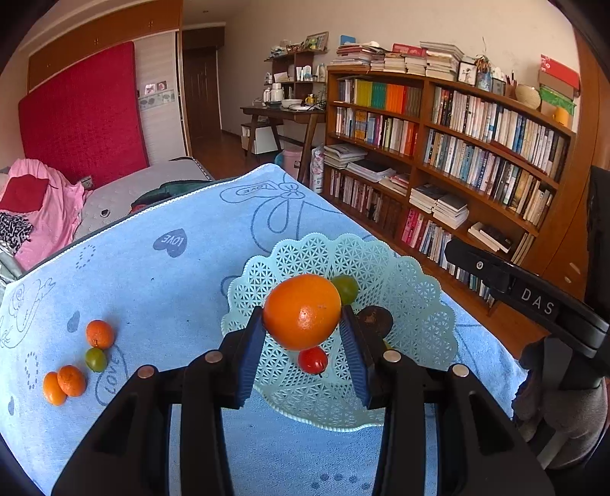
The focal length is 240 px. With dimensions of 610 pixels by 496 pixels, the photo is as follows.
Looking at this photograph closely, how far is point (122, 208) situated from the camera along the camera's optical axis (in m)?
1.142

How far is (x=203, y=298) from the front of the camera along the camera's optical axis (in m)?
0.269

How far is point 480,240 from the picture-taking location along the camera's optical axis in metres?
1.021

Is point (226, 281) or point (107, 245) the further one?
point (107, 245)

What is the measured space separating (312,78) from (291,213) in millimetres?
2001

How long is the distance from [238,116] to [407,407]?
4.537 meters

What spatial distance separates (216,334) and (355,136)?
1671 mm

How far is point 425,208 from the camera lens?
1.222 meters

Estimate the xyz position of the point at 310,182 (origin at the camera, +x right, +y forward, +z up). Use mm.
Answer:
(71, 2063, 630)

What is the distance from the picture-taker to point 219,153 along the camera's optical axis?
317.0 centimetres

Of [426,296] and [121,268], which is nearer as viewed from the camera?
[426,296]

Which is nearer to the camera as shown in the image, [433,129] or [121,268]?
[121,268]

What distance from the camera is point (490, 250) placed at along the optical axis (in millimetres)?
971

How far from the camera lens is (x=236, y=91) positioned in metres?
3.355

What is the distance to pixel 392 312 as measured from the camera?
246 mm

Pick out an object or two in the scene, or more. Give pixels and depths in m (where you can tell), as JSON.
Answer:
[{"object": "green fruit", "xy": [95, 359]}, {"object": "small red fruit", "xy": [313, 361], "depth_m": 0.190}, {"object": "blue cloth-covered table", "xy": [172, 275], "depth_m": 0.293}, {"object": "pale green lattice basket", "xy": [419, 305], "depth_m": 0.226}]

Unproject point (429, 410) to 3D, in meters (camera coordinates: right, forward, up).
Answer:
(0.122, 0.164, -0.153)

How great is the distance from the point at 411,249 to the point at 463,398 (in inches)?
61.42
